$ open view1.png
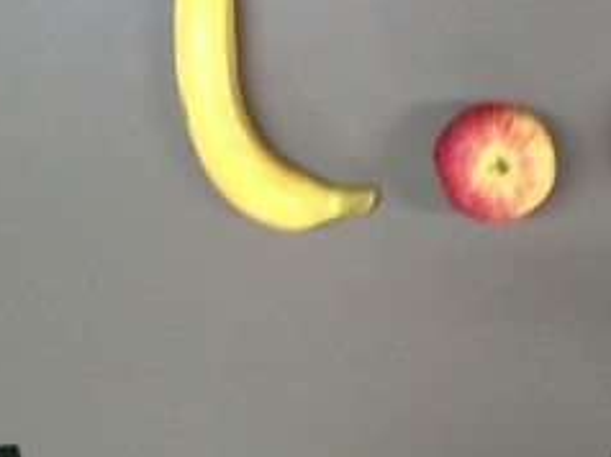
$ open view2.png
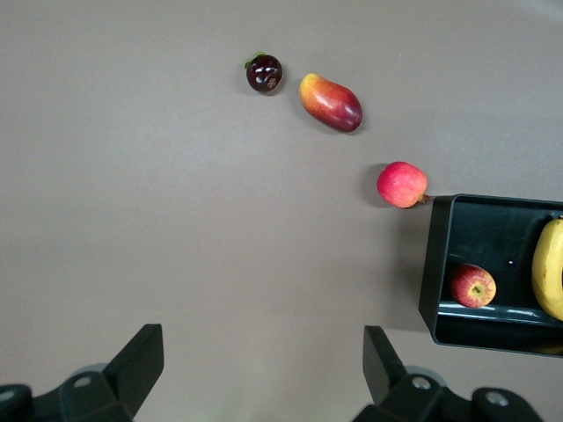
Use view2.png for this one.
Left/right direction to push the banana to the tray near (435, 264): left.
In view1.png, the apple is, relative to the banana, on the right.
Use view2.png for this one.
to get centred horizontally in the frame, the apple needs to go left.
